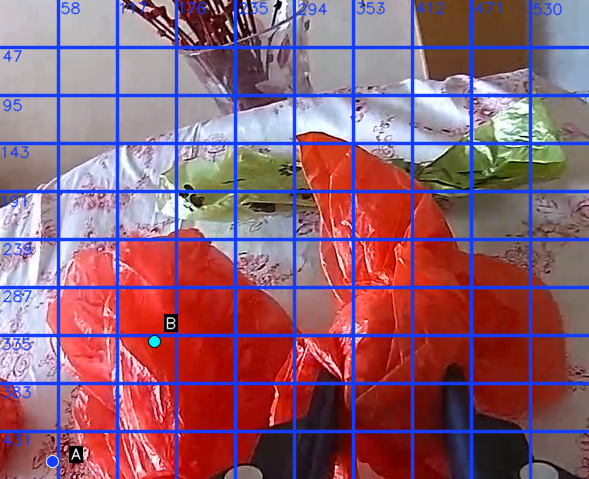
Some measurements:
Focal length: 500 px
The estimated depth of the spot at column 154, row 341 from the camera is 15.7 centimeters.
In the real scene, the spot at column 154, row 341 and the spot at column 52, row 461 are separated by 10.0 centimeters, point to point.
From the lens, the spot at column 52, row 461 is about 19.1 centimeters away.
